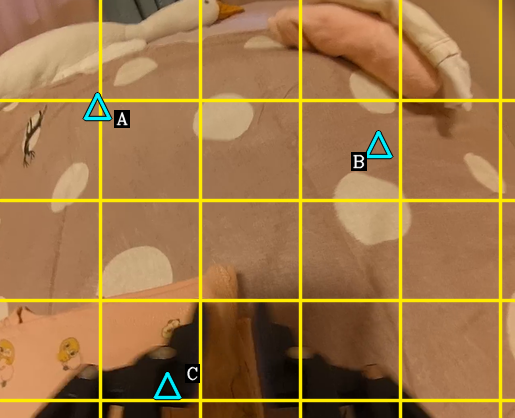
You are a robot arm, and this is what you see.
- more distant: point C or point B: point B
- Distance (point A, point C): 35.1 centimetres
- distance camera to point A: 27.4 centimetres
